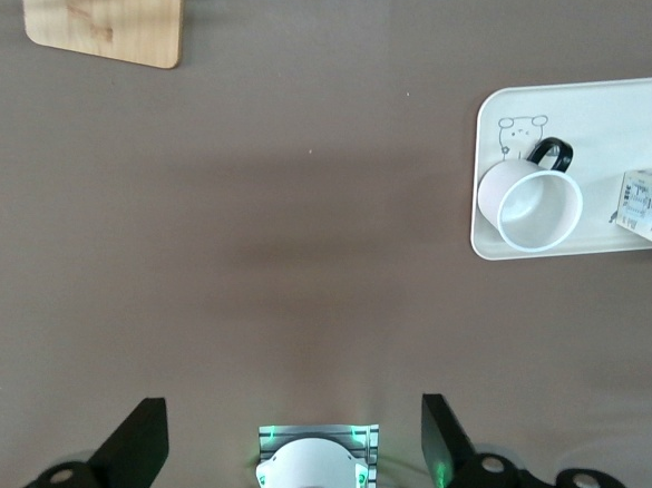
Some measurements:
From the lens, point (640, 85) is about 50.3 centimeters away.
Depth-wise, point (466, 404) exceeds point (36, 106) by 18.8 centimeters.
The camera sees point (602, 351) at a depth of 65.2 centimeters.
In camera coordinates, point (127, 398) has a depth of 66.9 centimeters.
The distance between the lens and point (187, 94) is 49.9 centimeters.
